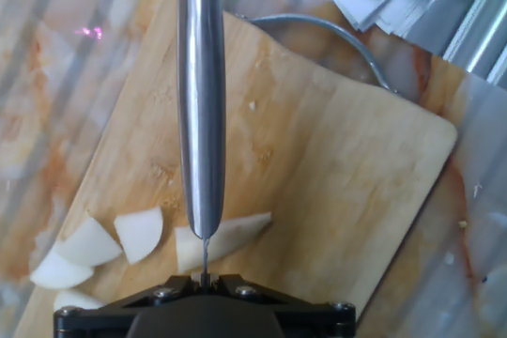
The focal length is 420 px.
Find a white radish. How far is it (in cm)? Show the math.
Location: (138, 225)
Edge pixels: (136, 212), (146, 255)
Size in the image = √((146 - 136)² + (255 - 212)²) = 44 px
True size ≈ 3.3 cm
Distance = focal length · true size / size in the image = 420 · 3.3 / 44 = 31.5 cm
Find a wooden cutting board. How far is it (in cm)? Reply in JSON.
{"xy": [338, 149], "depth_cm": 31.1}
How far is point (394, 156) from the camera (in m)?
0.31
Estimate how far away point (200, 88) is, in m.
0.14
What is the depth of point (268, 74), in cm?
30.0
